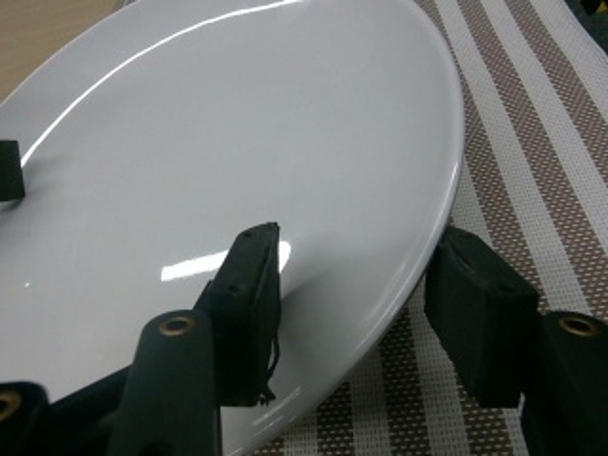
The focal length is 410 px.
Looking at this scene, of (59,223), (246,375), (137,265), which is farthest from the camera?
(59,223)

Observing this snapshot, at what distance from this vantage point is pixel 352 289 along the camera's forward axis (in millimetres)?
90

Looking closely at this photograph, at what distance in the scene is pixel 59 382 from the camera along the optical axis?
0.107 metres

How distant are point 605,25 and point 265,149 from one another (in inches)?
49.80

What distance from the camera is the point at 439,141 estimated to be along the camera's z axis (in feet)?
0.300

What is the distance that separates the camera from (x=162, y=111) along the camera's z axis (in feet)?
0.569

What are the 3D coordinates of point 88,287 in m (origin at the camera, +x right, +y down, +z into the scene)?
(-0.069, 0.019, 0.133)

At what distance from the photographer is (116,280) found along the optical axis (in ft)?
0.429

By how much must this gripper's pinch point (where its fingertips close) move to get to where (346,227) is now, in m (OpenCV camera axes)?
(-0.003, -0.007, -0.013)

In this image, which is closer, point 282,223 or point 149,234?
point 282,223

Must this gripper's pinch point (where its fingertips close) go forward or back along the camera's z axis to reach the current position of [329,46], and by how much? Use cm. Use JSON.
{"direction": "forward", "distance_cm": 3.4}

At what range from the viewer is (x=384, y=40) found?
0.412ft

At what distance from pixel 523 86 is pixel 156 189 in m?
0.165

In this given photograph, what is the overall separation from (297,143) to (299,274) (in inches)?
1.90

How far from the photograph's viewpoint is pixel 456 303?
7.7cm

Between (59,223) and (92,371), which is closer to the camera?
(92,371)

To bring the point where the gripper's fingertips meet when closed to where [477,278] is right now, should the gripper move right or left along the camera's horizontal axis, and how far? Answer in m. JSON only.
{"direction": "right", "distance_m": 0.017}

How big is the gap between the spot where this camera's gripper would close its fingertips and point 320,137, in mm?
37

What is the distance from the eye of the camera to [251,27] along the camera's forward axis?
0.173 metres

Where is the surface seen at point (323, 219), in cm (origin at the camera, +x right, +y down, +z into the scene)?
(0.5, -0.2, 10.5)

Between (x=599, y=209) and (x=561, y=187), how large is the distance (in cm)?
1.5

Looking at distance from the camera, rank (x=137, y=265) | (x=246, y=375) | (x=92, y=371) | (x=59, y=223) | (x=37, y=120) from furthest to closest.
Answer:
(x=37, y=120), (x=59, y=223), (x=137, y=265), (x=92, y=371), (x=246, y=375)

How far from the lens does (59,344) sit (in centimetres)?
11.9

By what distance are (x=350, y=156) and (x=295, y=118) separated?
3.4 cm

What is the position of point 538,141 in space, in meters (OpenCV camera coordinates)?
(0.097, -0.036, 0.166)

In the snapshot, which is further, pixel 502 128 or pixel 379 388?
pixel 502 128

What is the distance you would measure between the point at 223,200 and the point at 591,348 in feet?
0.337
